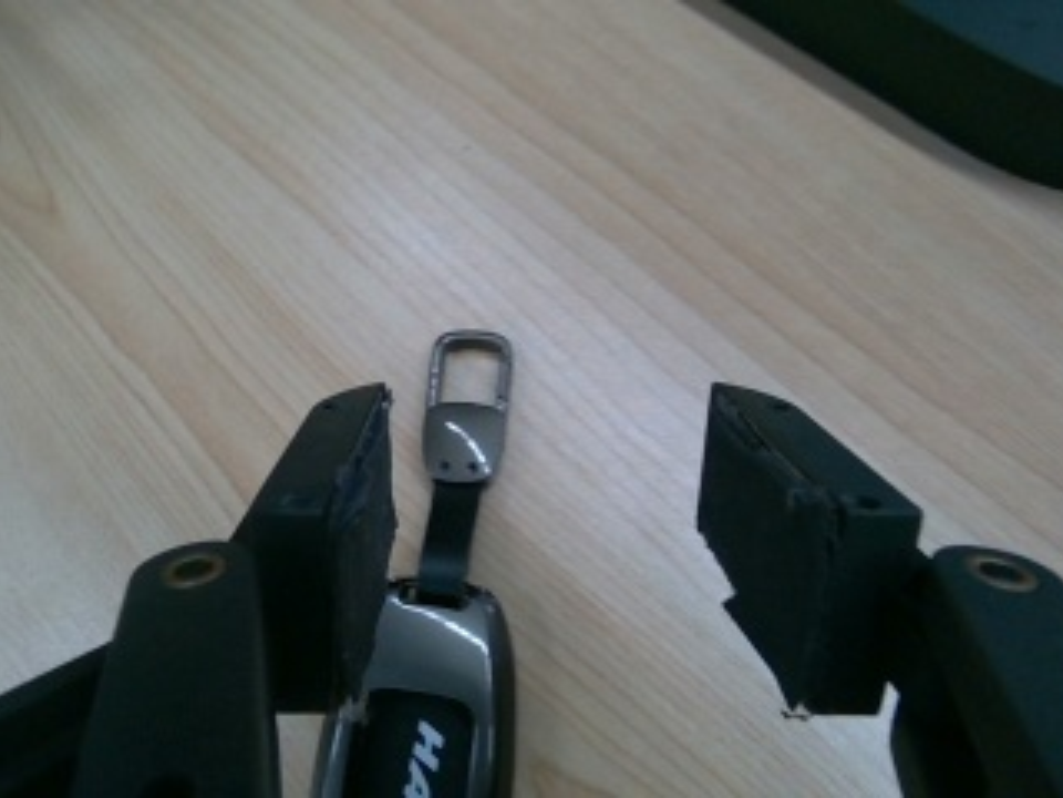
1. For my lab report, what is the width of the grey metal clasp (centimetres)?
Approximately 2.1 centimetres
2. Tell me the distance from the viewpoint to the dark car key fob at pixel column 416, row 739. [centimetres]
Approximately 14.7 centimetres
